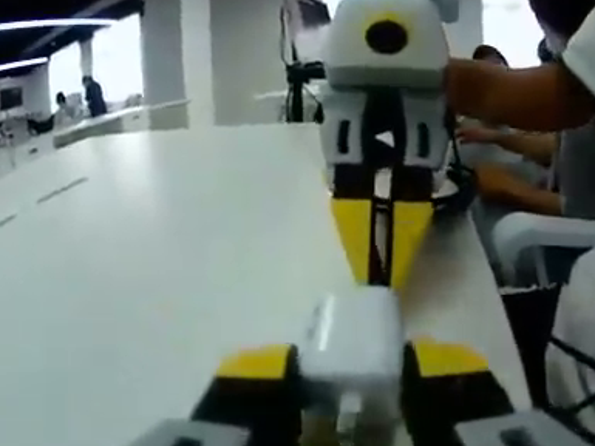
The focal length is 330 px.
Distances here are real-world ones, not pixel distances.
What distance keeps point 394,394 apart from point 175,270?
0.574 feet

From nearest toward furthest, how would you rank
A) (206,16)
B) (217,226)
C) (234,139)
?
(217,226), (234,139), (206,16)

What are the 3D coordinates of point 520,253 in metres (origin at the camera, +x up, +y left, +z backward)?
(-0.050, -0.308, -0.379)

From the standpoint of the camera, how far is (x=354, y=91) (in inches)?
7.65

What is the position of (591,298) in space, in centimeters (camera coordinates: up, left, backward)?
(-8.0, -26.6, -20.4)

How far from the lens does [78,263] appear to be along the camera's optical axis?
0.762 feet

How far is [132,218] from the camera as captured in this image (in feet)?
1.026

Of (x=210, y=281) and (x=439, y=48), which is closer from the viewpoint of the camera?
(x=439, y=48)

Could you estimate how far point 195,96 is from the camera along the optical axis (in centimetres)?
412.1

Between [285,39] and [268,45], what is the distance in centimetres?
421.3

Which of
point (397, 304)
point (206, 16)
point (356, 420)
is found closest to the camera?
point (356, 420)

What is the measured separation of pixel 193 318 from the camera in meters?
0.171

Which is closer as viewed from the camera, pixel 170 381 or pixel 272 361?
pixel 272 361

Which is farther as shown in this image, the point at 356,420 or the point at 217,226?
the point at 217,226

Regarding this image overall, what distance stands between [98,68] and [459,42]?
604.7 centimetres

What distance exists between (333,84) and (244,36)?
514.3 centimetres

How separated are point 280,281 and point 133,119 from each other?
3343 millimetres

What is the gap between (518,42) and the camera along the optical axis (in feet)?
10.493

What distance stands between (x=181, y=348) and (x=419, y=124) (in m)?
0.186

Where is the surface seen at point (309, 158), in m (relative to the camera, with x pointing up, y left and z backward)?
(0.093, -0.017, -0.462)

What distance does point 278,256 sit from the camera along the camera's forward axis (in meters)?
0.225

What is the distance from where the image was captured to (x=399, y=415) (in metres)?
0.101

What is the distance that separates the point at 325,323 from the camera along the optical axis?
0.360 feet
